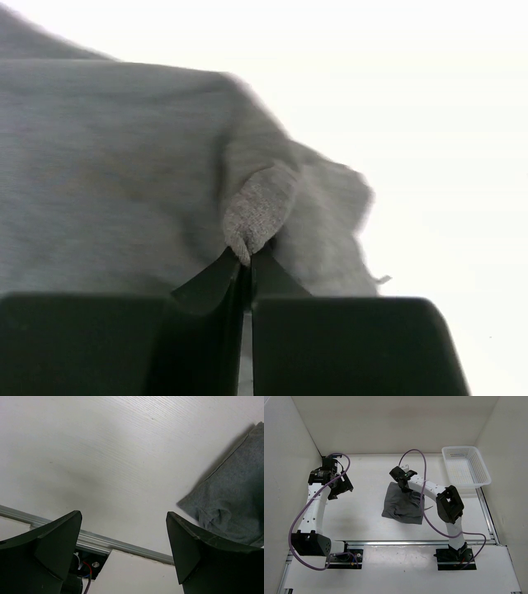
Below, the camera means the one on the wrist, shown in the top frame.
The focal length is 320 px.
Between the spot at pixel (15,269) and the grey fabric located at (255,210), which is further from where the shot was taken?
The spot at pixel (15,269)
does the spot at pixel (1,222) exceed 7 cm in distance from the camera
Yes
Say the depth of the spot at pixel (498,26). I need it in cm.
23.5 cm
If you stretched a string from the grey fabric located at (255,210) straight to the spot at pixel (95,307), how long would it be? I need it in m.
0.098 m
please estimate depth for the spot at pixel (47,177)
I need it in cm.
16.2 cm
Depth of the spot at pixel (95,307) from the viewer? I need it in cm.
3.3 cm
